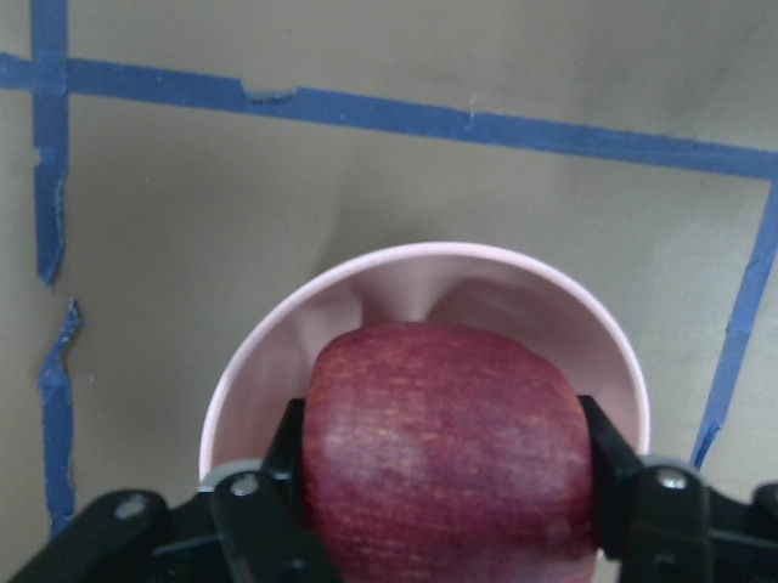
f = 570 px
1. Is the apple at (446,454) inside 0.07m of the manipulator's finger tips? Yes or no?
yes
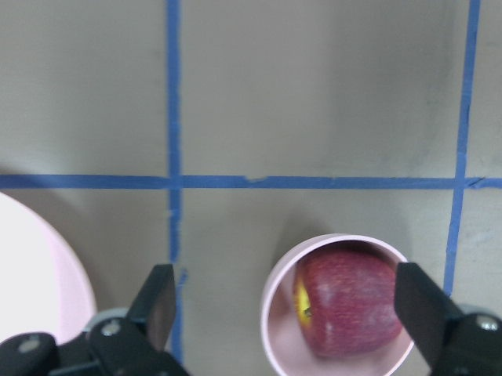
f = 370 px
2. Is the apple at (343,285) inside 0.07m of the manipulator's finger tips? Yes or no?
no
